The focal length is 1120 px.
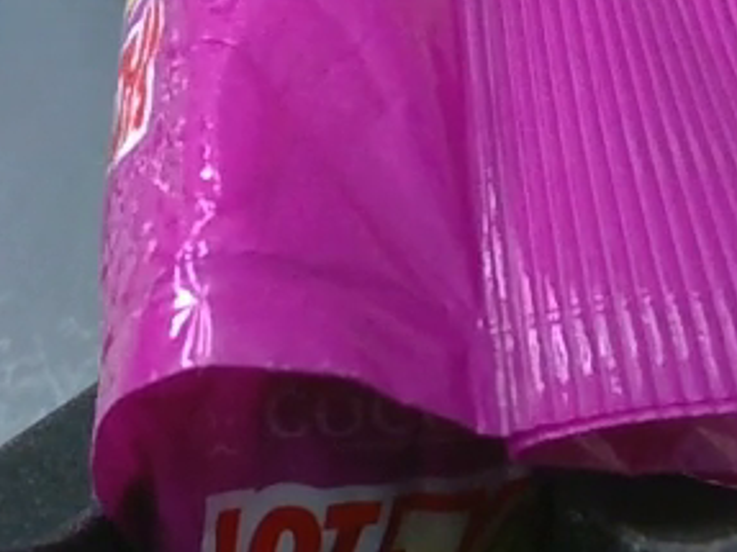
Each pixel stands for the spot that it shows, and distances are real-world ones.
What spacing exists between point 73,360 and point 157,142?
52.5 centimetres

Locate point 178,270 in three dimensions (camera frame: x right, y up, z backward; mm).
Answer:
(-11, 0, -65)

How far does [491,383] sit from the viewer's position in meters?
0.067

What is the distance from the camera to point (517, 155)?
0.075 meters

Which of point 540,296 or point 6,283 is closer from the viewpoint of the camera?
point 540,296

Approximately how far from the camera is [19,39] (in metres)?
0.756

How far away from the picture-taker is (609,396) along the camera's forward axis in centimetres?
6.4

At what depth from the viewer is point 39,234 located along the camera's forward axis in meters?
0.644

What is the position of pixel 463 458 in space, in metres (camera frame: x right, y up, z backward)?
(0.006, -0.011, -0.072)

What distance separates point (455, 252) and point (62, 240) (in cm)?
58.4

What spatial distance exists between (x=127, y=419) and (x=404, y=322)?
0.056 ft

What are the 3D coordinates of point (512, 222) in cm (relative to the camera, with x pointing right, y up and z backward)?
(0.9, 0.4, -7.1)

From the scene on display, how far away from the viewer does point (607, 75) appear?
80 mm

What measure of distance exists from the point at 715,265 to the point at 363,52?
2.7 cm

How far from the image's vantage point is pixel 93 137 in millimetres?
649

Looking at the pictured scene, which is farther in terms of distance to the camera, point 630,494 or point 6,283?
point 6,283

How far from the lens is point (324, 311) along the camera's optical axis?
0.064 meters

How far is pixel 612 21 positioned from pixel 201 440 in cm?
4.4

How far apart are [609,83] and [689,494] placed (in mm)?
29

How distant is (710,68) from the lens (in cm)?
8.1

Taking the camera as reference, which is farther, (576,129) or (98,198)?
(98,198)
